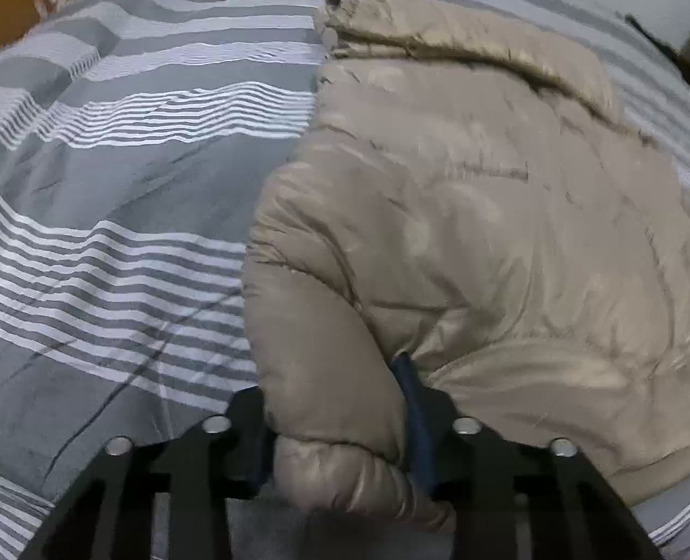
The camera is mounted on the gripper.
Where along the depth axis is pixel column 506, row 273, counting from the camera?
Around 12.5cm
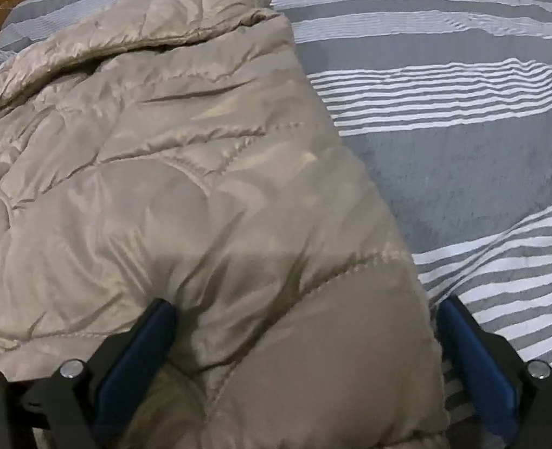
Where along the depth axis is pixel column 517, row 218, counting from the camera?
Around 13.3cm
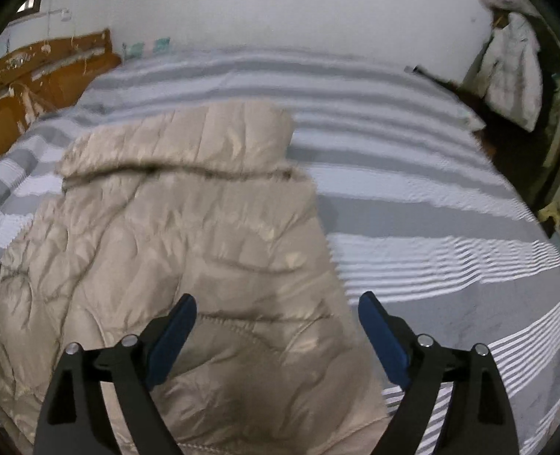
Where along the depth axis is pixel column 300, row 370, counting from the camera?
Around 12.2cm
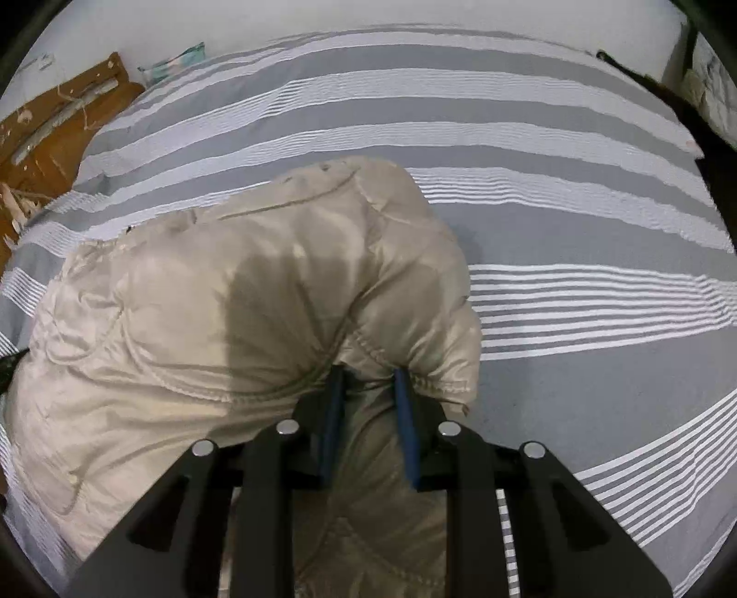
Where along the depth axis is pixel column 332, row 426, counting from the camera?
Around 8.7cm
